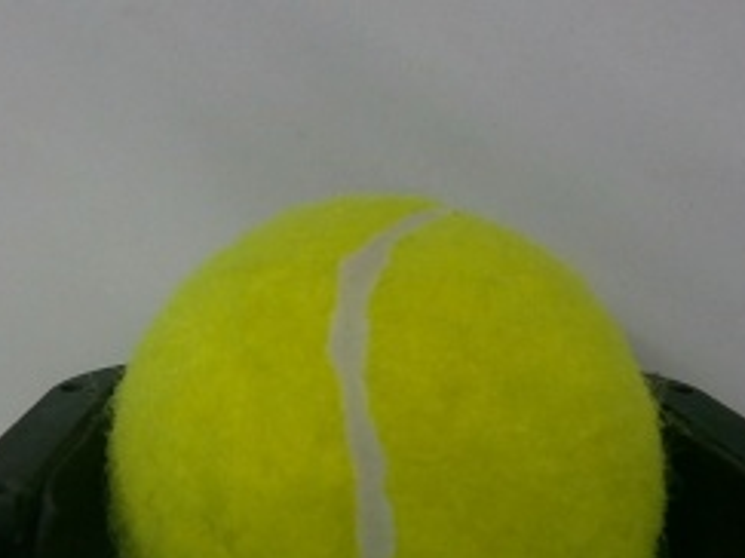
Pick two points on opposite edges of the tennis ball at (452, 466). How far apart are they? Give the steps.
Actual size ≈ 5.9 cm
Edges: (111, 466), (660, 466)
Apparent size = 660 - 111 = 549 px
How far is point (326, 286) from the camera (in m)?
0.07
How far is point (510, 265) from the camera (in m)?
0.07
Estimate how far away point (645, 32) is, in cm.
13.9
